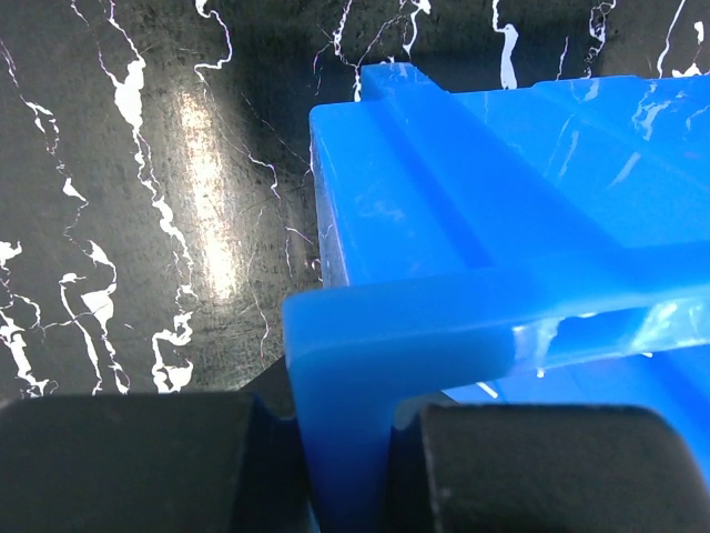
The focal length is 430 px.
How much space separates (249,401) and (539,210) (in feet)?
0.20

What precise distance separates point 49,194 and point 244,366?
0.14 m

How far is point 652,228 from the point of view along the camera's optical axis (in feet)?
0.25

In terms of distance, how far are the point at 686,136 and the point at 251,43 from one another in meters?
0.17

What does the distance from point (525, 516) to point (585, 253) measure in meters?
0.04

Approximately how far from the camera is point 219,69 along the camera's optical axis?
190 mm

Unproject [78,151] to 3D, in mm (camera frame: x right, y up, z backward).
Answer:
(-125, 54, -193)

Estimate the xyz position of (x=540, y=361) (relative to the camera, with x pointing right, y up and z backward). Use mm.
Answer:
(24, -12, -57)

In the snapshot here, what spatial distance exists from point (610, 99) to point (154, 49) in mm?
177

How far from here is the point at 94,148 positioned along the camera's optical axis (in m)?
0.19

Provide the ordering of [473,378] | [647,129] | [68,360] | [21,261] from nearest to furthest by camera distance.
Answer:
[473,378], [647,129], [21,261], [68,360]

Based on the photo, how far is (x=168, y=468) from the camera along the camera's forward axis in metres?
0.03

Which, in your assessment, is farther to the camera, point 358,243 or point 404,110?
point 404,110

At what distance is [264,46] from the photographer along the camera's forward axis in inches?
7.45

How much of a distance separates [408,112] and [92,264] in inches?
7.21

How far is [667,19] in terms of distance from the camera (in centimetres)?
22.1

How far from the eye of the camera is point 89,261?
21.6 cm

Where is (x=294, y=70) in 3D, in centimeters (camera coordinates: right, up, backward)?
(-2.8, 9.1, -19.6)

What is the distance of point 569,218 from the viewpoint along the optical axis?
0.07 metres

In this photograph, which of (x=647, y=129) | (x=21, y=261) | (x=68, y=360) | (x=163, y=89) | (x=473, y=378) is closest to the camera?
(x=473, y=378)

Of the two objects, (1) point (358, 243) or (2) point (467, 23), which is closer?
(1) point (358, 243)

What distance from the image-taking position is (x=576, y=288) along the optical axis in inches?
2.27
